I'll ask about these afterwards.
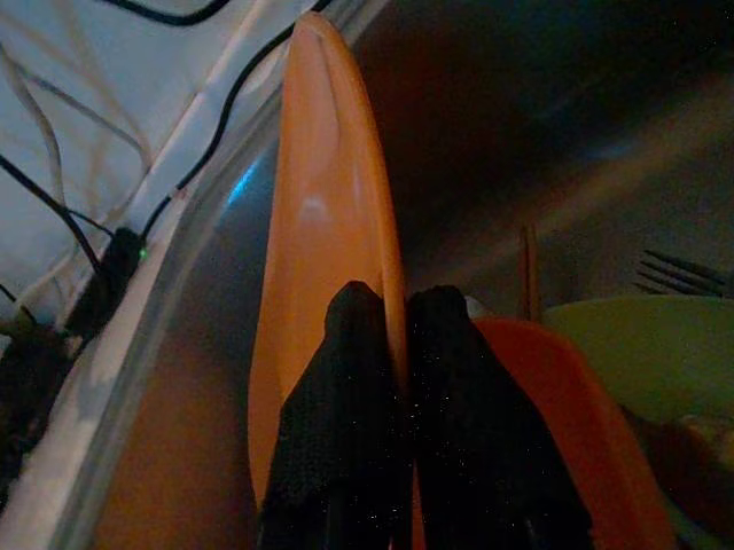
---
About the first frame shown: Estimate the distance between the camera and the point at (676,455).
18.8 centimetres from the camera.
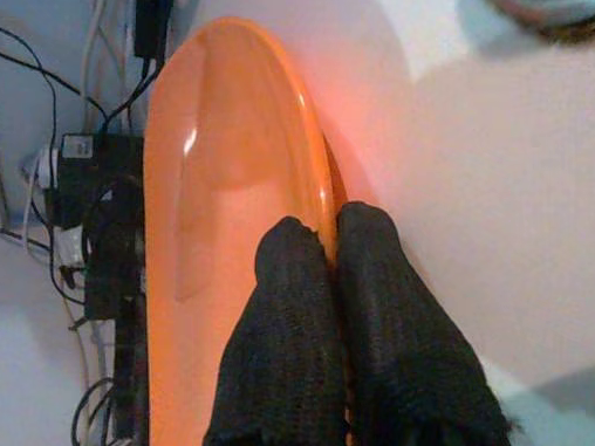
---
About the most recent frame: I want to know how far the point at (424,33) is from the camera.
That's 9.4 centimetres.
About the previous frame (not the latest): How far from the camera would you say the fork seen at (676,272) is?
About 22.6 centimetres.
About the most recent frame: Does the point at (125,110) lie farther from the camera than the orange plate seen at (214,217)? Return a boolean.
true
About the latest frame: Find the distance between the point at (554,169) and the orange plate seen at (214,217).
Just about 17.6 centimetres.
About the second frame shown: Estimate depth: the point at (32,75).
About 54.0 centimetres from the camera.
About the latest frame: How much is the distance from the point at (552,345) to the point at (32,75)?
roughly 61.7 centimetres
